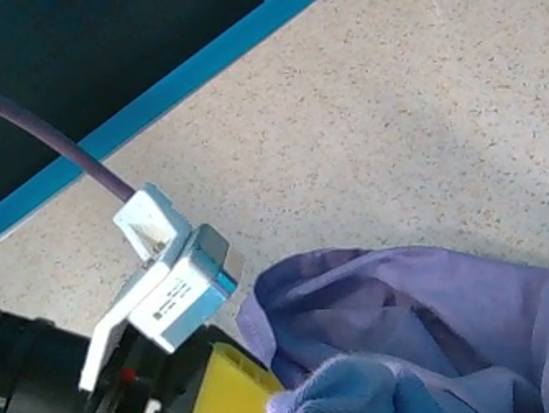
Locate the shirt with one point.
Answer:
[541,356]

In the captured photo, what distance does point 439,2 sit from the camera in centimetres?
62.5

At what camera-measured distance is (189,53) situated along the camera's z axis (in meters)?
0.772

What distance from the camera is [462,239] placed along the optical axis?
45.9 centimetres

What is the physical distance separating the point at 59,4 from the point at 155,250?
1.645 ft

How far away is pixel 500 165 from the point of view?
19.04 inches

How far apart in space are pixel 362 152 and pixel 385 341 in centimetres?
20.2

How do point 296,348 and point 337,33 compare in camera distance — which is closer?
point 296,348

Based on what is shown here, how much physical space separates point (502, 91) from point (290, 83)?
0.211 meters

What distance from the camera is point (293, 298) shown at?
41.9cm

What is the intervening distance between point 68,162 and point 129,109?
9.3 centimetres

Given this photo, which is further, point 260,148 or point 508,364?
point 260,148

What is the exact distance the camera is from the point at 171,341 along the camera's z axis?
0.258 metres

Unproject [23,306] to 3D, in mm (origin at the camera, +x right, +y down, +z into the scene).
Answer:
(-240, 96, 613)

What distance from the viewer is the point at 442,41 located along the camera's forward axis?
59.1 cm

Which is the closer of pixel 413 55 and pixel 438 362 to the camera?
pixel 438 362

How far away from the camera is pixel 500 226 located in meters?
0.453

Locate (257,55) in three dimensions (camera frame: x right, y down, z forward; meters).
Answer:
(-0.018, -0.162, 0.700)
